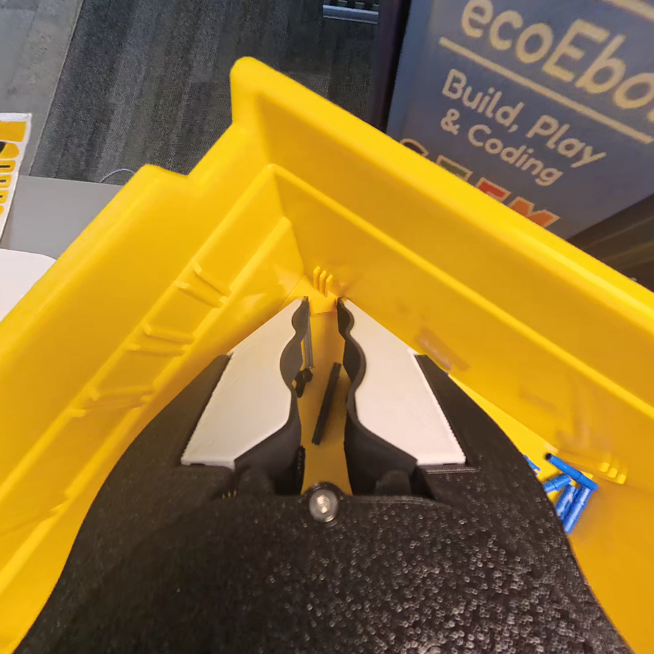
I'd like to know the distance between the black axle @ 327,403 and the yellow bin @ 442,219. I need it in cm.
10.8cm.
I'd like to know the distance between the spot at pixel 405,295 and the blue box @ 530,106. I need it in cm.
6.3cm.
I'd like to know the distance between the spot at pixel 595,87 and the spot at pixel 123,240. I need it in cm.
9.6cm.
I'd like to know the distance between the spot at pixel 619,599 and the spot at pixel 590,280. I need it in cm.
13.6cm.
